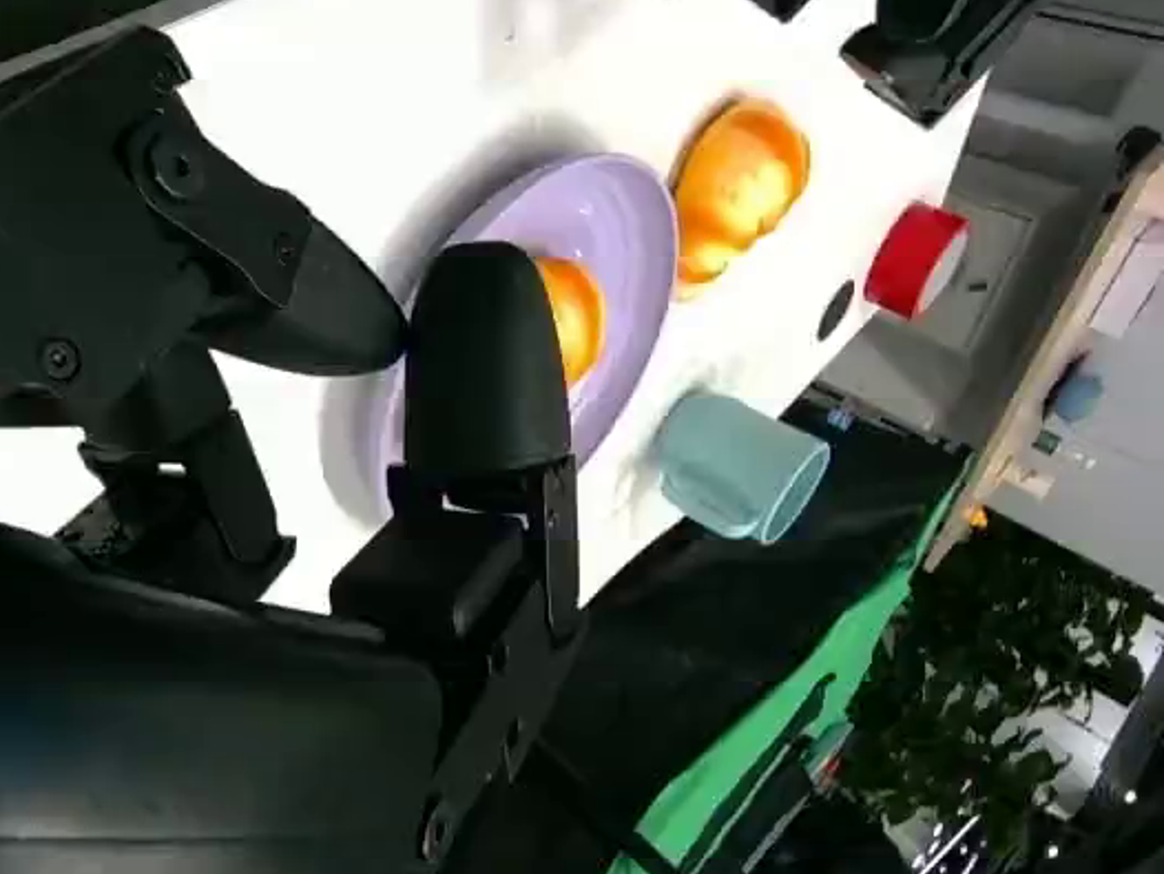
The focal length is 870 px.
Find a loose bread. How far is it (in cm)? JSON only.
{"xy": [742, 180], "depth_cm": 41.5}
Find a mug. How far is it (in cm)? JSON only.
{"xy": [742, 467], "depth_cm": 55.3}
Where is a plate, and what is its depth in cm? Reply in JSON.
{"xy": [627, 233], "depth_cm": 40.2}
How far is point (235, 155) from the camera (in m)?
0.24
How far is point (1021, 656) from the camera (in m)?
3.49
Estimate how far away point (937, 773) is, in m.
3.68
